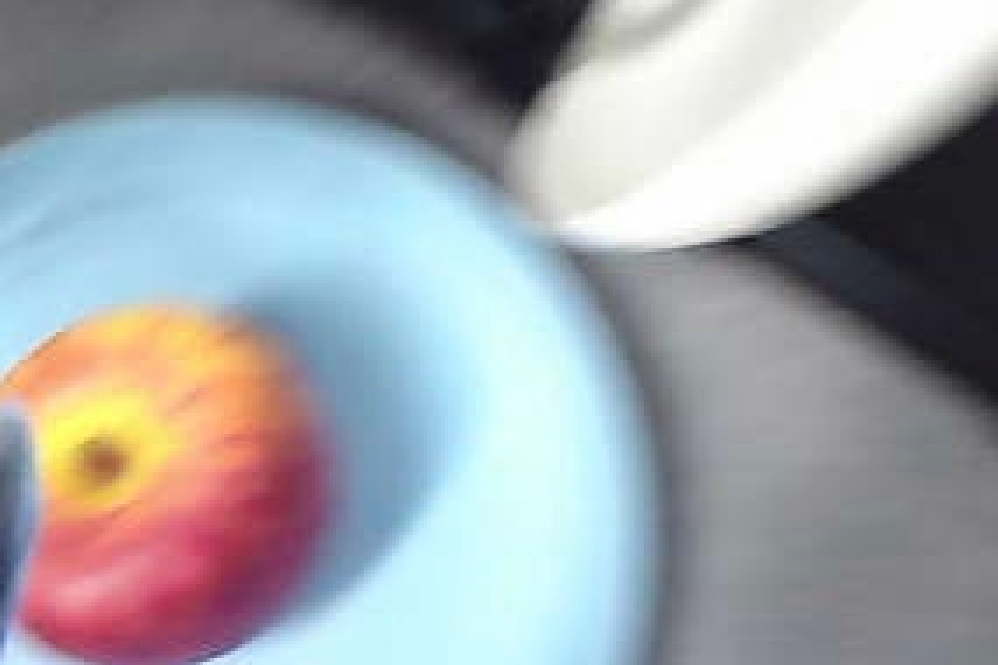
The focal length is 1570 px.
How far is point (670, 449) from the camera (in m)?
0.362
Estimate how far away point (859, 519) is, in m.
0.357
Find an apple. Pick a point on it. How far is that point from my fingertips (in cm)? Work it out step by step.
Where the fingertips would meet: pixel (586, 464), depth ≈ 13.4 cm
Apple: pixel (148, 484), depth ≈ 28.4 cm
Ahead = object depth - fingertip depth = 28.4 - 13.4 = 15.0 cm
Right of the fingertips ≈ -7.9 cm
Down from the fingertips ≈ 3.3 cm
Total distance = √(ahead² + right² + down²) = √(15.0² + (-7.9)² + 3.3²) = 17.3 cm
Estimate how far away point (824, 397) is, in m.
0.366
